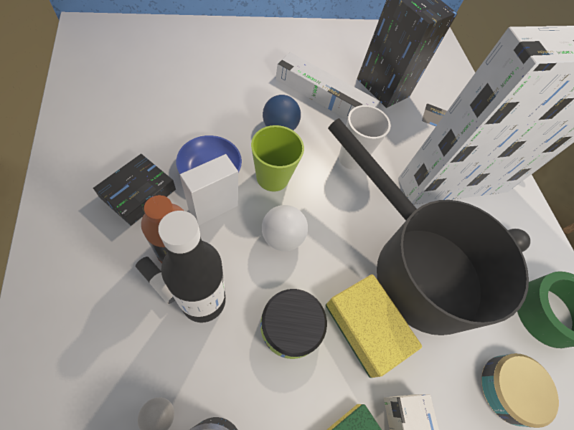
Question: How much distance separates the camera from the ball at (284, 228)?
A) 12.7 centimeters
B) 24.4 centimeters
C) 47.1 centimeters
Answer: C)

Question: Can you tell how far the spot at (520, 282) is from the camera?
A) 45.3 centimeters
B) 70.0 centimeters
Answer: A)

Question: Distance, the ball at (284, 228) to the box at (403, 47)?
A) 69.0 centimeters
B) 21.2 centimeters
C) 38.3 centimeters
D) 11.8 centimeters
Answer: C)

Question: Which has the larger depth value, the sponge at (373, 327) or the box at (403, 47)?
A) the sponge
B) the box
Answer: B)

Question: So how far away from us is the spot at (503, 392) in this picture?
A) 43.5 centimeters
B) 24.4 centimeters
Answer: A)

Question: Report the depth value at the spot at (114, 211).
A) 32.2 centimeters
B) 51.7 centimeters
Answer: B)

